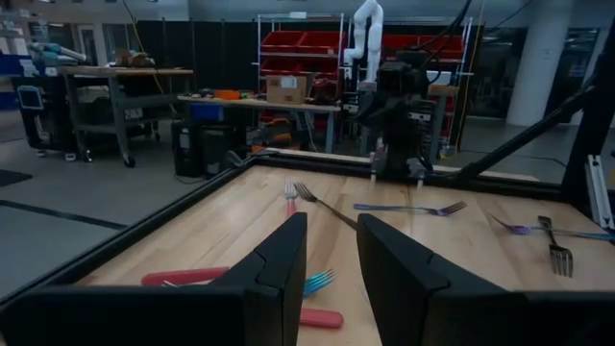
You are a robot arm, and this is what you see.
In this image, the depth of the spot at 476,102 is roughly 16 feet.
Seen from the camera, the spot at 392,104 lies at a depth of 2 feet.
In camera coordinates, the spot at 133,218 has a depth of 8 feet.
